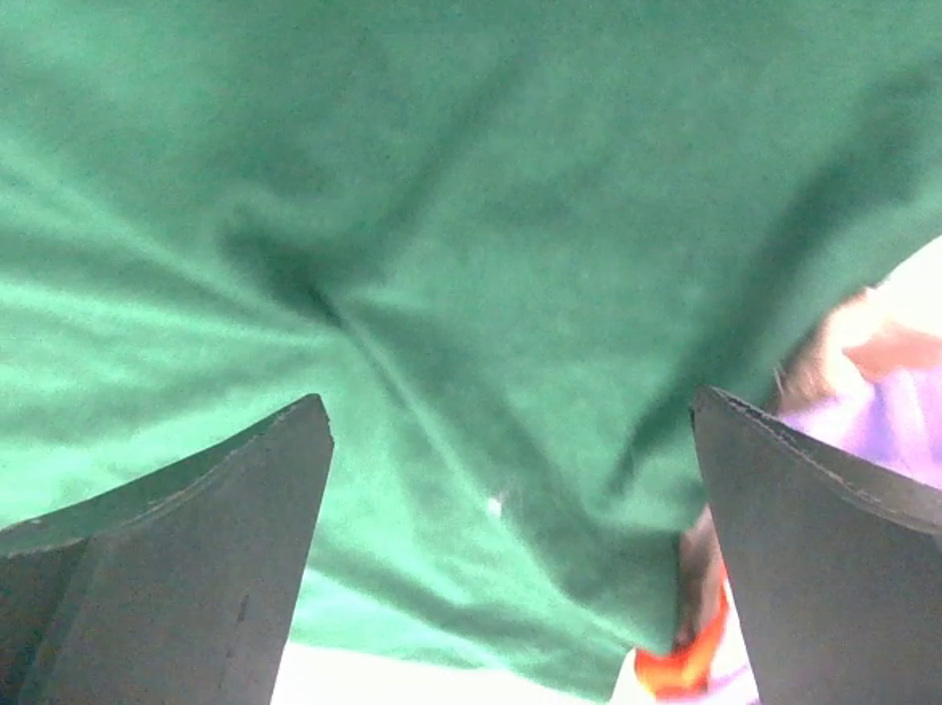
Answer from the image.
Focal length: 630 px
Along the camera's viewing axis, the folded shirts at <941, 416> is 14.1 cm out.
The left-right offset of the folded shirts at <941, 416> with respect to the end effector is 9.8 cm to the right.
